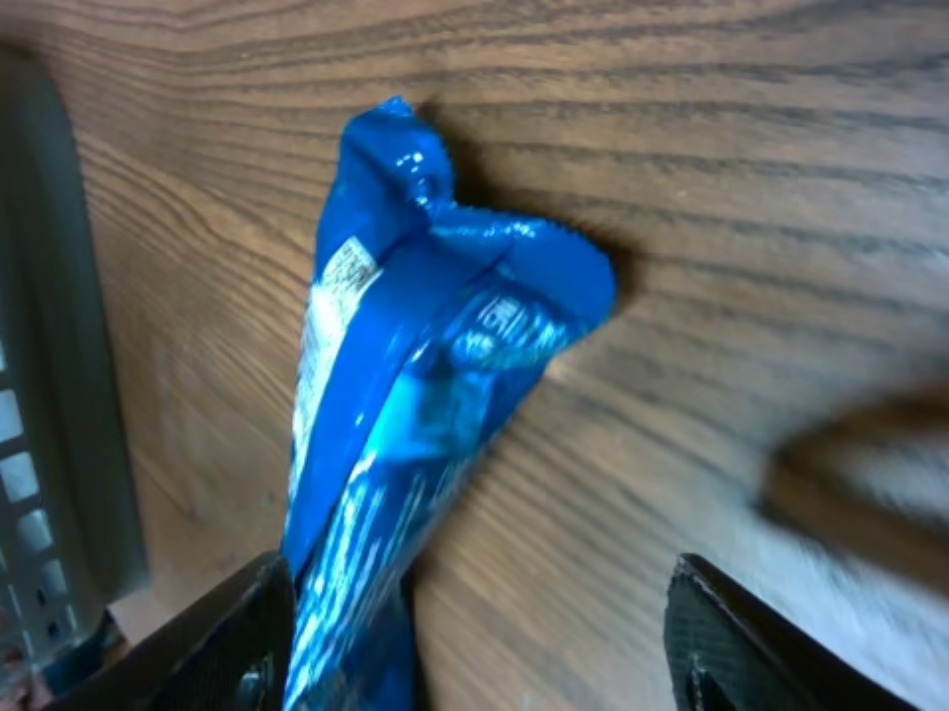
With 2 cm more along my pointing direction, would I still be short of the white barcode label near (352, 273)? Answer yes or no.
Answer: yes
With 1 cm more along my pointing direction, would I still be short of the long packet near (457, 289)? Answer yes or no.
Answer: yes
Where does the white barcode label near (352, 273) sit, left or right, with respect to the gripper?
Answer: left
